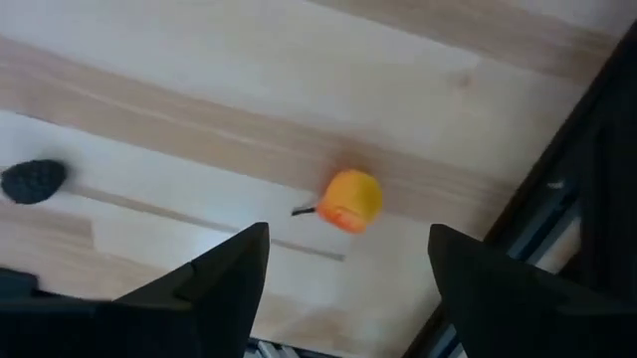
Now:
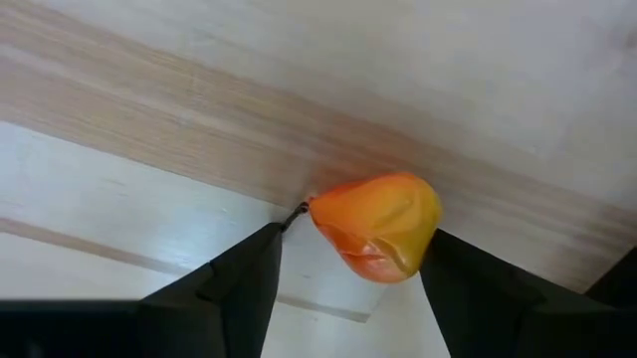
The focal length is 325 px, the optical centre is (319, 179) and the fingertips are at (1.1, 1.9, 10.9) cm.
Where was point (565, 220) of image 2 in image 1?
[463, 187]
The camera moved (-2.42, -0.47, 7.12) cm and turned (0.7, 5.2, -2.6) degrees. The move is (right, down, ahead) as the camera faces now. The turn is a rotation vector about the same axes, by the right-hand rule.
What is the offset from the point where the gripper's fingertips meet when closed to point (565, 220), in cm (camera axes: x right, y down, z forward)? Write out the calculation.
Match in image 1: (463, 187)
Lens distortion: small
With the camera's turn undone = (463, 187) rotated by (-0.7, -5.2, 2.6) degrees = (428, 196)
Parallax in x = 428 - 565 = -137 px
Pixels from centre = 428 - 319 = 109 px
Depth = (focal length · move right - pixels from centre · move ahead) / parallax = (325 · (-2.42) - 109 · 7.12) / (-137) = (-786.5 - 776.08) / (-137) = -1562.58 / (-137) = 11.4 cm
Right of the camera ≈ 8.8 cm
Down from the camera ≈ 1.4 cm
From the fingertips = (right, down, depth) - fingertips = (8.8, 1.4, 11.4) - (1.1, 1.9, 10.9) = (7.7, -0.5, 0.5) cm
Would closing now pinch that exact spot? no
